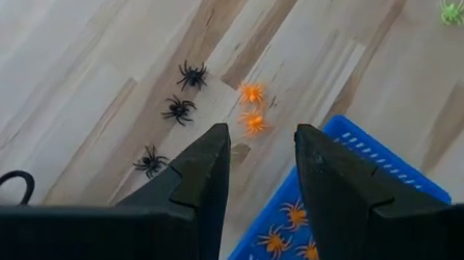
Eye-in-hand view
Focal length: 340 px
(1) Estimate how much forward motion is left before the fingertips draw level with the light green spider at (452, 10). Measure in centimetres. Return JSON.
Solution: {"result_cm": 26.5}
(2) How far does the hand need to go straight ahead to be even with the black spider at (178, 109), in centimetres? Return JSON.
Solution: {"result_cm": 21.3}
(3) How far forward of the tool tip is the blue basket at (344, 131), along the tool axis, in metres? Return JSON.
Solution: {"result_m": 0.152}
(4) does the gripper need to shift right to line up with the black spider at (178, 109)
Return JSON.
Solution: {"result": false}
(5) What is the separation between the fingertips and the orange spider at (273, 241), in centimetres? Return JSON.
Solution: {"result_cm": 23.4}
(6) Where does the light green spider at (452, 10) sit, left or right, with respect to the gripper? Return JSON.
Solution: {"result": "right"}
